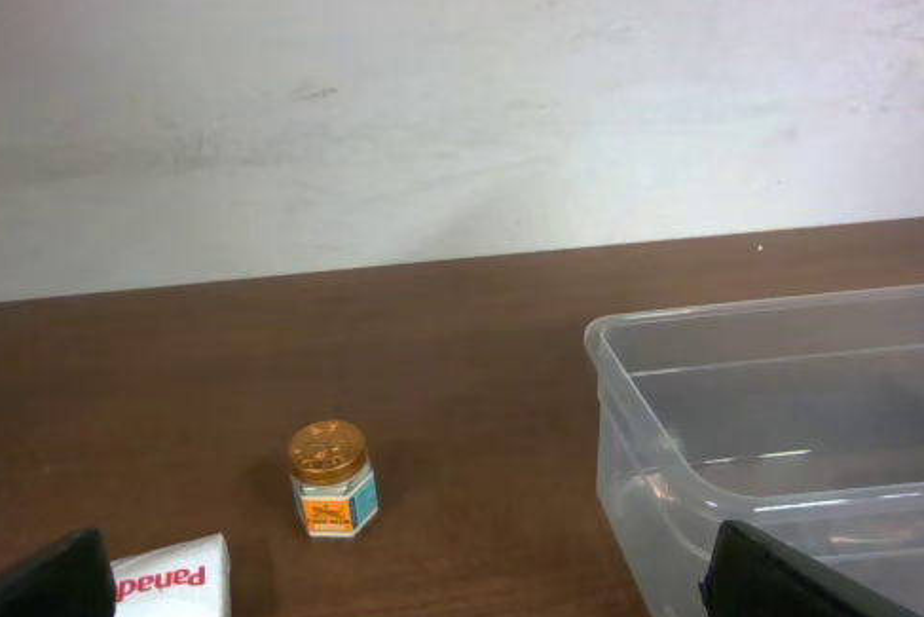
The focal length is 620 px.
Determine whether the jar is narrower than 5.8 cm. yes
Report the depth value at the jar. No need to be exact. roughly 30 cm
Next, the distance between the jar located at column 327, row 448 and the container located at column 803, row 412. No need to be exact. roughly 25 cm
